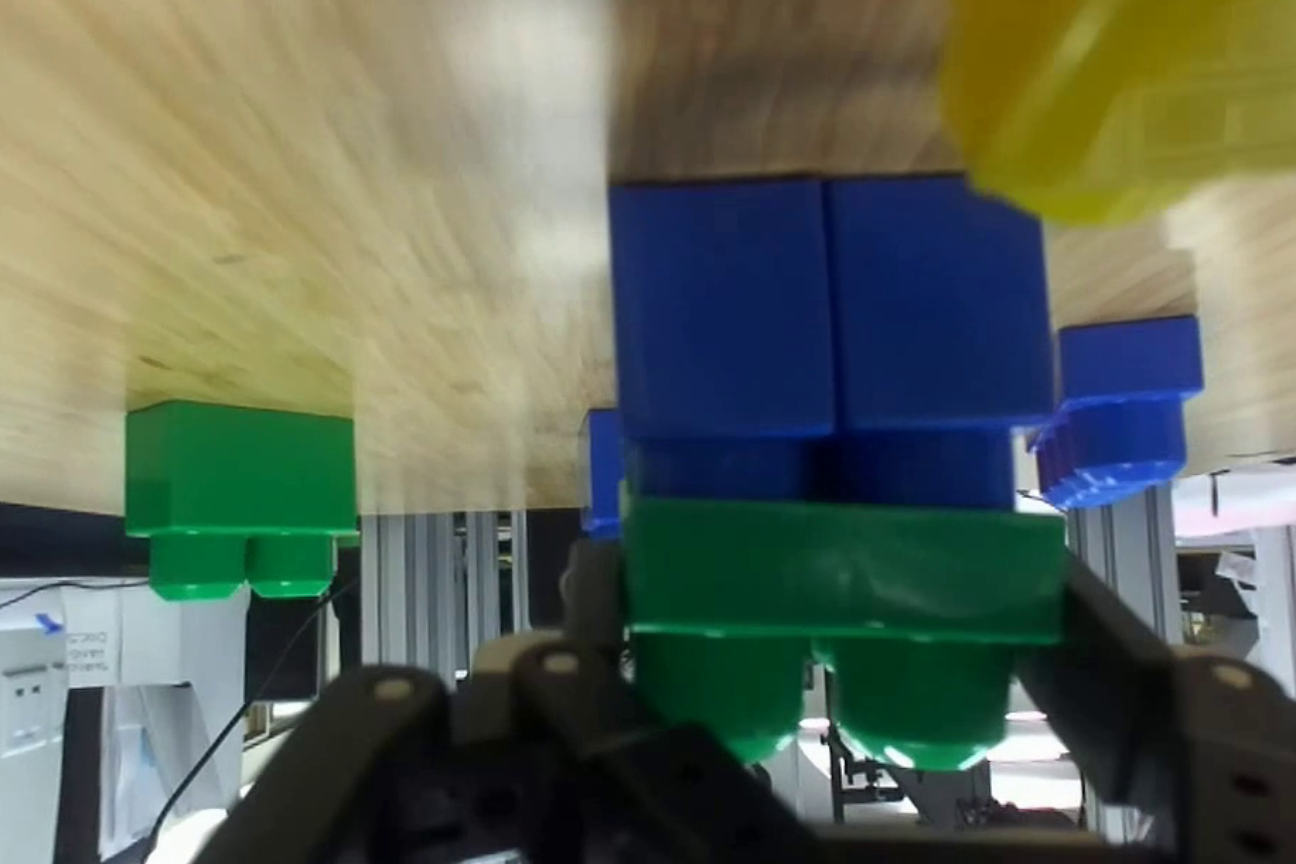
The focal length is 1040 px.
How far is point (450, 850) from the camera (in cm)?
11.6
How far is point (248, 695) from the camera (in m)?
1.334
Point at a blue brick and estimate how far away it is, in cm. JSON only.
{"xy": [829, 307], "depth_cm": 14.4}
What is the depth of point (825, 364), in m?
0.144
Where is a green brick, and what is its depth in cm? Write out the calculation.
Location: (843, 570)
Opposite edges: (630, 626), (1049, 643)
Span in pixels = √((1049 - 630)² + (643 - 626)²) = 419 px
Actual span ≈ 5.7 cm
Distance = focal length · actual span / span in pixels = 1040 · 5.7 / 419 = 14.1 cm
